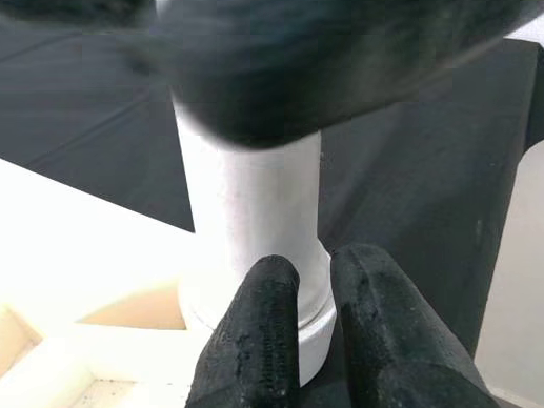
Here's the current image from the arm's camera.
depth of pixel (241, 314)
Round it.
Approximately 7cm.
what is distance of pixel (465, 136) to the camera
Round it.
The camera is 36cm from pixel (465, 136).
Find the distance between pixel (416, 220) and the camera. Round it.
Maybe 29cm.
